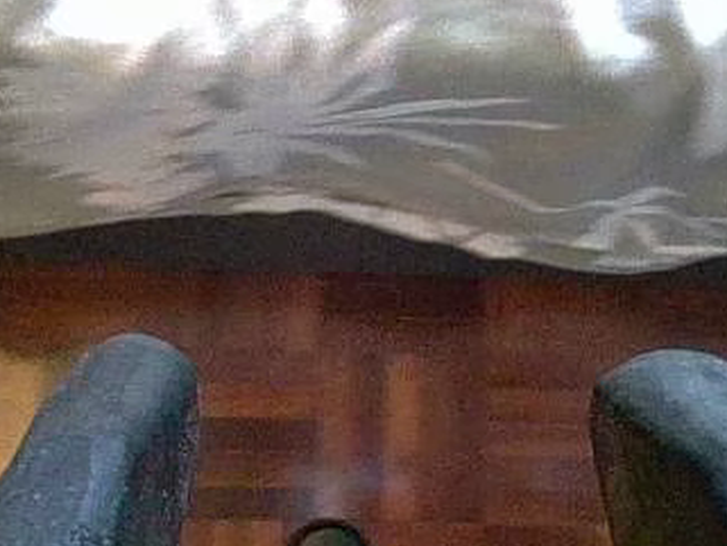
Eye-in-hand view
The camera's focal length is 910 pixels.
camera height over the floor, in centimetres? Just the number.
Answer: 69.2
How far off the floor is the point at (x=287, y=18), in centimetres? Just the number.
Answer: 41.8
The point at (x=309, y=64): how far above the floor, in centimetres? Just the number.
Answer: 41.1
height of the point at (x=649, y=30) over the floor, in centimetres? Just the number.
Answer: 42.3
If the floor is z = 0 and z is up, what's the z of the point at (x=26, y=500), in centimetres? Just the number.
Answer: 62.2
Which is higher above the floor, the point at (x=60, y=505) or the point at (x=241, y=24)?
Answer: point at (x=60, y=505)
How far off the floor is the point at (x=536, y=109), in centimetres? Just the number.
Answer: 40.2
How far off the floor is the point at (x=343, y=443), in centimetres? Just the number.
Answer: 0.0
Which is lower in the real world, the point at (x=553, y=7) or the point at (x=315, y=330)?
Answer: point at (x=315, y=330)
